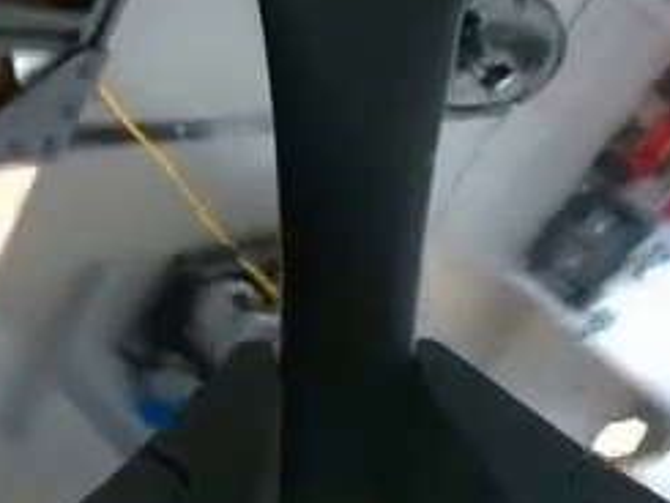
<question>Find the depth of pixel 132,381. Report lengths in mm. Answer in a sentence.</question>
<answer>Looking through the camera, pixel 132,381 is about 3389 mm away.</answer>
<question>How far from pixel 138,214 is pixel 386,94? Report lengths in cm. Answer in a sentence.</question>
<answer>In the real scene, pixel 386,94 and pixel 138,214 are separated by 254.7 cm, point to point.</answer>
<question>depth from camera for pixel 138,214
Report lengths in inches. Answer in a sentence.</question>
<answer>Pixel 138,214 is at a depth of 101.0 in.</answer>
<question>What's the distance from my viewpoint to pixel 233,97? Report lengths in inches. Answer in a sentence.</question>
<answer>From the lens, pixel 233,97 is about 100.9 in away.</answer>
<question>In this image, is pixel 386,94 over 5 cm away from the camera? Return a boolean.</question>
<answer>true</answer>
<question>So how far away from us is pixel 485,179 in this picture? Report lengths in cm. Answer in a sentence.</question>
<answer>Pixel 485,179 has a depth from the camera of 430.3 cm.</answer>
